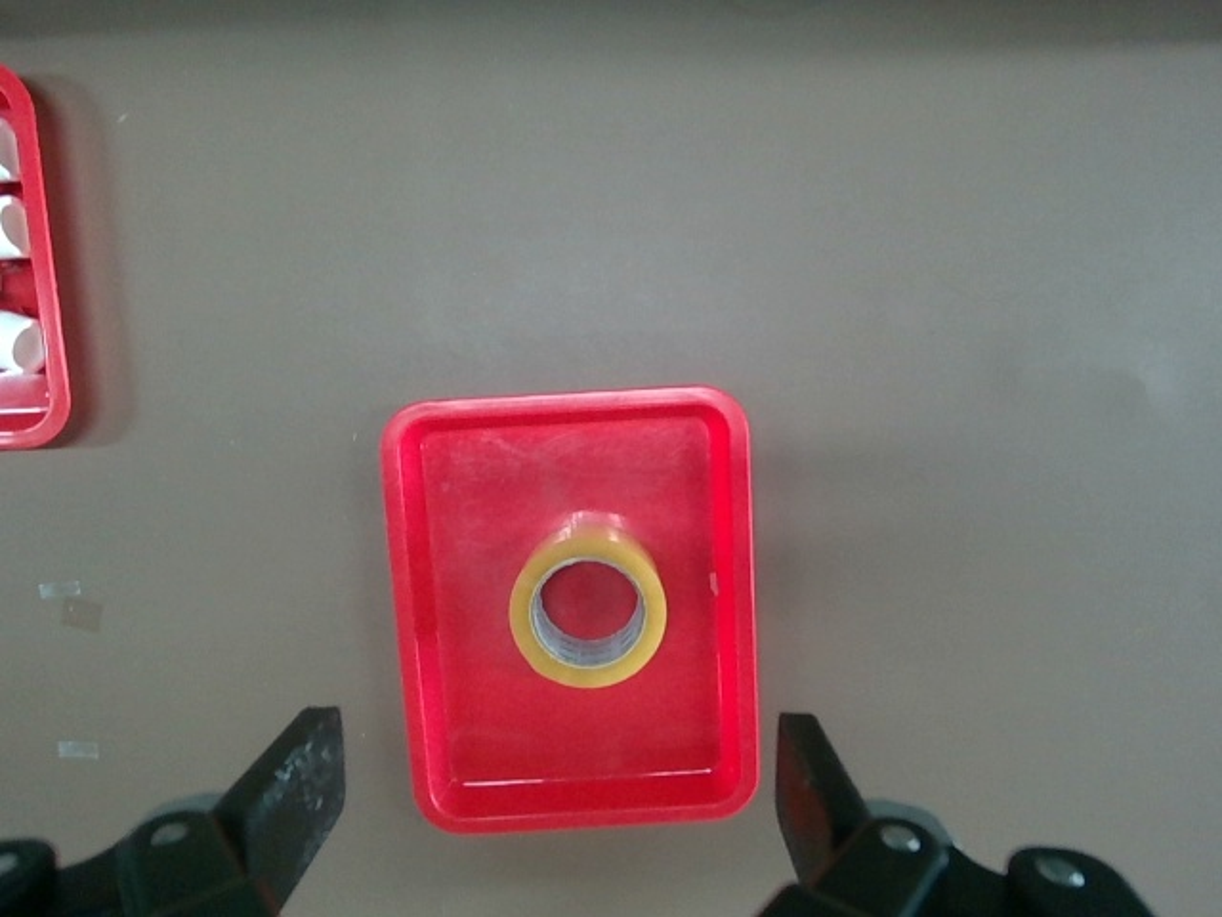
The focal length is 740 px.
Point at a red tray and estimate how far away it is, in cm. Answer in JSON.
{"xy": [520, 749], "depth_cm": 59.0}
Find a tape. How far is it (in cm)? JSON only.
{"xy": [562, 658], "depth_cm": 53.7}
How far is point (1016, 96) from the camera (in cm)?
53.6
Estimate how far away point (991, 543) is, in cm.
57.5
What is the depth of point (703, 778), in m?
0.587
